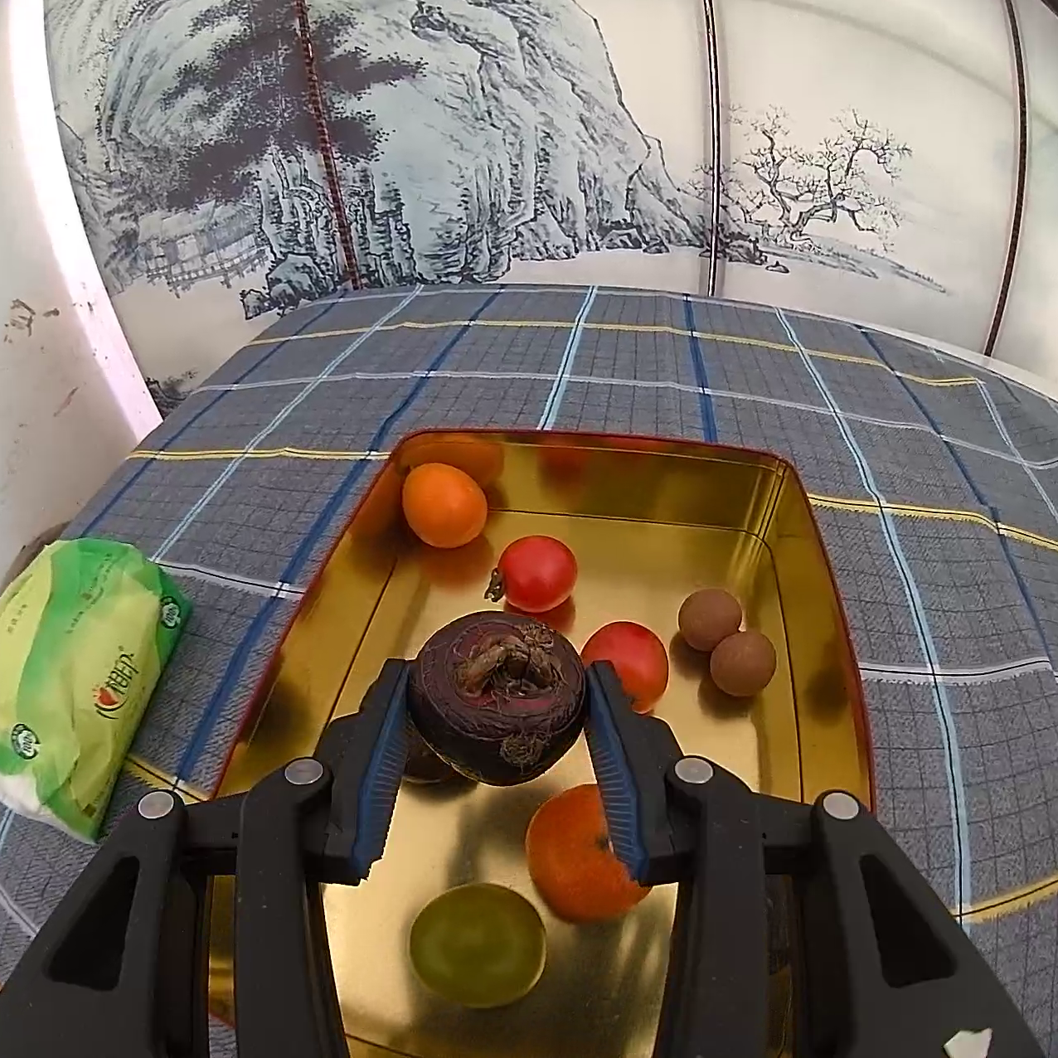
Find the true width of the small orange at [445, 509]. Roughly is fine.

37 mm

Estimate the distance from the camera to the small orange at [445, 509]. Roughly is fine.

220 mm

